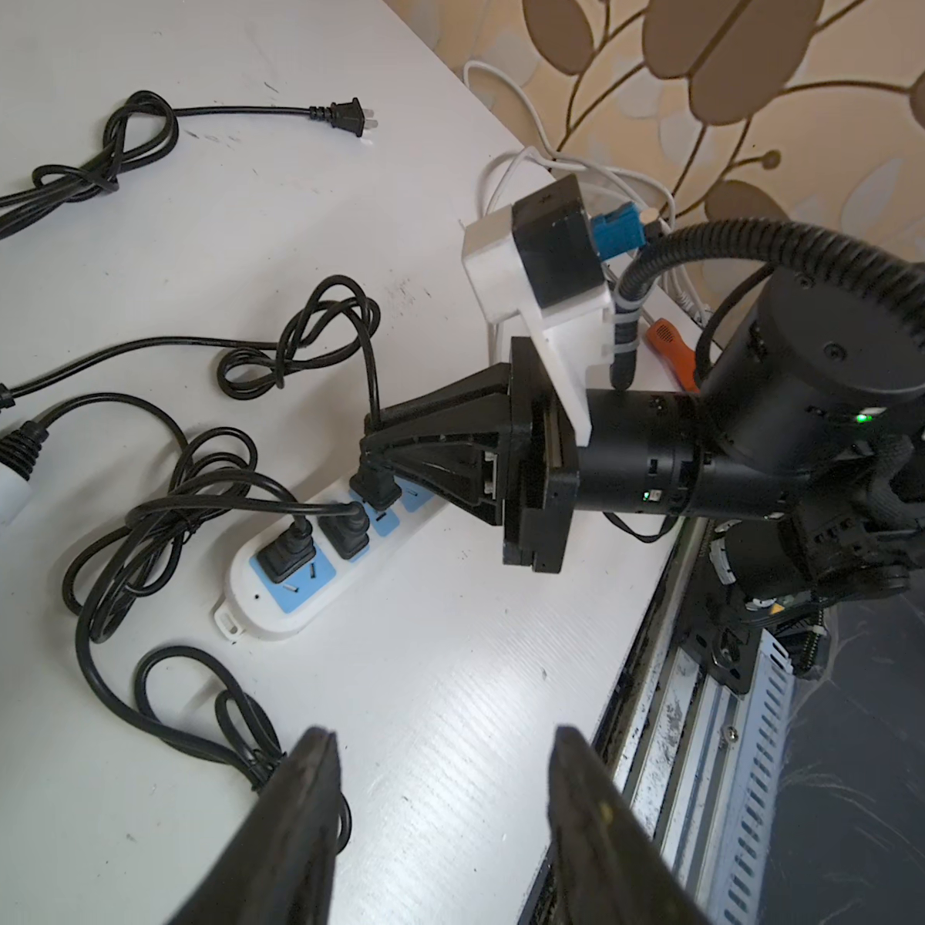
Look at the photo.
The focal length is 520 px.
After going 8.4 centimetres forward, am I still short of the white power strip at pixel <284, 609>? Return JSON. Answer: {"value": true}
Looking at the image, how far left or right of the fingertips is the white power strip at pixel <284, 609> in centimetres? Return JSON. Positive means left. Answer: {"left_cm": 8.3}
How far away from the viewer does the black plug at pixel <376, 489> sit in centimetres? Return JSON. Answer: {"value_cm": 29.1}
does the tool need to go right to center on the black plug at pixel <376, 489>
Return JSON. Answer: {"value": false}
